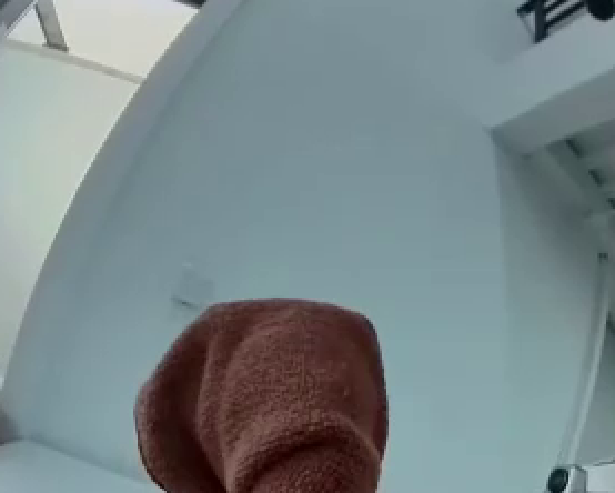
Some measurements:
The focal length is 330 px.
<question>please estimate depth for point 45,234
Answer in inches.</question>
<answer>Roughly 40.5 in</answer>
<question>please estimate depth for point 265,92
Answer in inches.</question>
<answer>Roughly 42.4 in</answer>
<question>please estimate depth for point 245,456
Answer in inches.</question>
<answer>Roughly 3.0 in</answer>
